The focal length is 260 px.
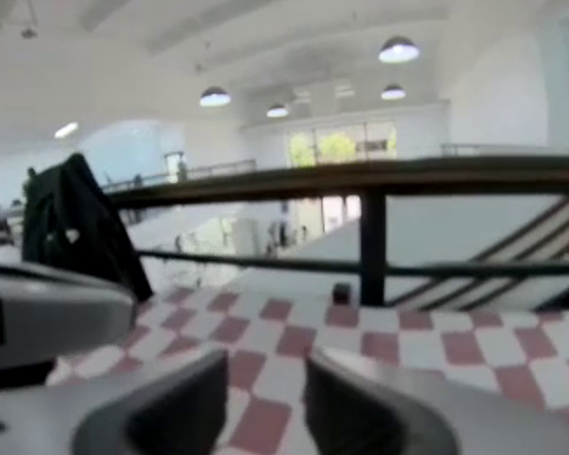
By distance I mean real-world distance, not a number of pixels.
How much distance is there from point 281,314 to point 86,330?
46.8cm

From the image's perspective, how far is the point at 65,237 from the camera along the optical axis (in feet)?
1.636

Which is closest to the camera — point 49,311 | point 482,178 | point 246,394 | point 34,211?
point 49,311

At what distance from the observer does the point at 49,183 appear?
60.9 cm

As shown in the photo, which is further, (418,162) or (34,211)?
(34,211)

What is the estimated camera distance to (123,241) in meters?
0.653

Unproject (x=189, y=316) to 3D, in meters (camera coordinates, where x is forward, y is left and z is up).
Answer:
(0.543, 0.209, -0.199)

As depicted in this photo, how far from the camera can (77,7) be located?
241.5 centimetres

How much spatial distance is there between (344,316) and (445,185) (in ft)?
1.031

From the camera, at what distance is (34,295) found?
6.7cm

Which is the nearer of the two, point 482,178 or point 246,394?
point 246,394

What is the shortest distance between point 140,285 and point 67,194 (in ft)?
1.134

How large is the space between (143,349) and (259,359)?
0.230m

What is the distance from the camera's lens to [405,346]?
39.5 centimetres

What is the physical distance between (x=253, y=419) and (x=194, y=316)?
0.974 feet

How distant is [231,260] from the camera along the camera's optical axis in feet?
2.367

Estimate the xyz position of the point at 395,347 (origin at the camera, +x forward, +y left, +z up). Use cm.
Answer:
(39.6, -18.4, -19.7)

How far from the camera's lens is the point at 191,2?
3083 millimetres

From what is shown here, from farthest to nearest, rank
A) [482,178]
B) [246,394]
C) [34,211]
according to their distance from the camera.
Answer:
[34,211], [482,178], [246,394]

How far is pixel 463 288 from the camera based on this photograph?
1.719 meters

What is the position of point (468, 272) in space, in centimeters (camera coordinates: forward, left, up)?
(49.8, -39.1, -9.6)

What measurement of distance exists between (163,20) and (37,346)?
199.05 inches

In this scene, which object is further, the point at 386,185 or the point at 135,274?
the point at 135,274
